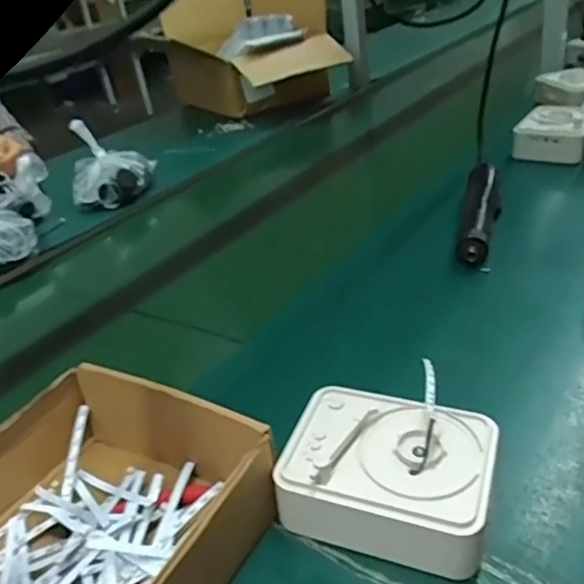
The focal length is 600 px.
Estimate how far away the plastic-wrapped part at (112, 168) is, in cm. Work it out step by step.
Edges: (79, 118), (79, 205)
Actual span across the line of sight ~ 14.2 cm
Span in the image = 205 - 118 = 87 px
Depth = focal length * actual span / span in the image = 600 * 14.2 / 87 = 97.9 cm
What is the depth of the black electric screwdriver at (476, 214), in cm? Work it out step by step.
Edges: (491, 164), (467, 264)
Actual span across the line of sight ~ 12.1 cm
Span in the image = sqrt((491 - 467)**2 + (264 - 164)**2) = 103 px
Depth = focal length * actual span / span in the image = 600 * 12.1 / 103 = 70.5 cm
